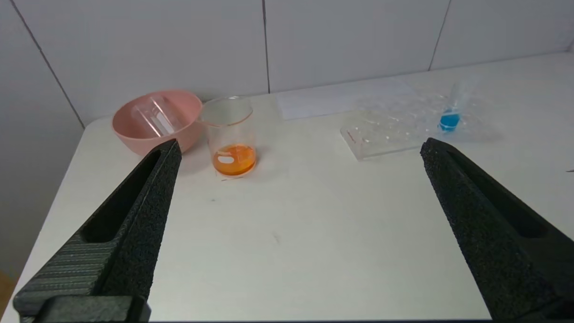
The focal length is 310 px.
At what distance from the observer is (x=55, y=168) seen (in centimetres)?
68.4

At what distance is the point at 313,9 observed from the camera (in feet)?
1.91

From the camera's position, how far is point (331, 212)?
0.43m

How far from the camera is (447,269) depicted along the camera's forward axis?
37.0 centimetres

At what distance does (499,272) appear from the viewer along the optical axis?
0.259 ft

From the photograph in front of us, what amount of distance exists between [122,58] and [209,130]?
0.902ft

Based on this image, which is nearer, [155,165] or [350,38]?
[155,165]

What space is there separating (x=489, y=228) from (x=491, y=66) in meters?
0.80

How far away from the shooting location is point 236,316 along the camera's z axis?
13.28 inches

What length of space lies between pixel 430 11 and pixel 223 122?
49.6 cm

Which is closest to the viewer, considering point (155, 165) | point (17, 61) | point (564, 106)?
point (155, 165)

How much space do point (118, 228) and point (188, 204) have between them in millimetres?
387

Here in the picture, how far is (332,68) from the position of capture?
681 millimetres

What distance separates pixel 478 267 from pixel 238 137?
1.239 ft

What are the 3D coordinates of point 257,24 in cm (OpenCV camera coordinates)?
(-5.7, -26.1, 57.7)

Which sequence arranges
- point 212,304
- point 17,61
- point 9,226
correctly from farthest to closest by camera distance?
point 9,226
point 17,61
point 212,304

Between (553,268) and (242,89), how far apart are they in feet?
2.11

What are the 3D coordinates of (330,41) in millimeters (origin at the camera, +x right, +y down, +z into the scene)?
(89, -249, 634)

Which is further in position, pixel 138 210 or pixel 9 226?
pixel 9 226

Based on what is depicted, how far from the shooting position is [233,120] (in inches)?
19.91

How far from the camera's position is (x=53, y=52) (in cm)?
52.0

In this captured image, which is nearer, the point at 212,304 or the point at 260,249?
the point at 212,304

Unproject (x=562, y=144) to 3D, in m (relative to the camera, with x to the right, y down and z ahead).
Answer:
(0.463, -0.028, 0.520)
